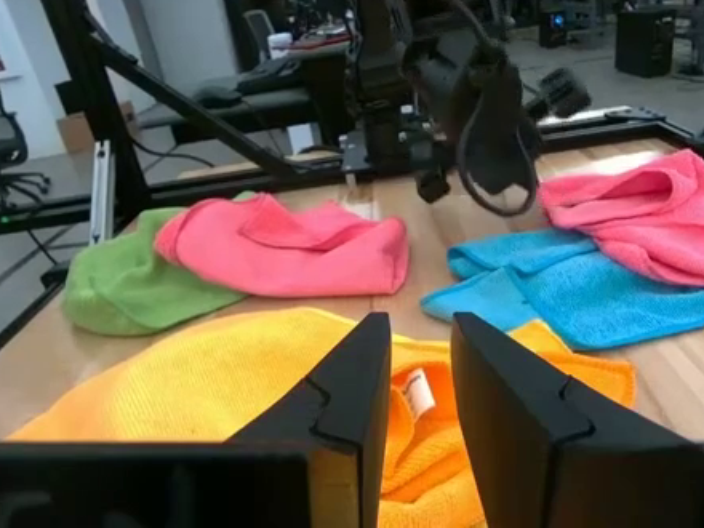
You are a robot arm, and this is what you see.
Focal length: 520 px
Query: So the gripper's too close to the white tag at column 420, row 397 — which way should it move in the image, up or down?
Result: Up
Query: To get to the pink towel at column 263, row 250, must the white tag at column 420, row 397 move right or left in the picture?
Result: Left
Query: In the frame, is the cloth at column 536, row 274 to the right or to the left of the white tag at column 420, row 397?
Result: Right
Query: The pink towel at column 263, row 250 remains still. In the picture, must the white tag at column 420, row 397 travel down or up to get to it?
Result: Up
Query: Toward the cloth at column 536, row 274, does the white tag at column 420, row 397 need to move up or down in the image?
Result: Up
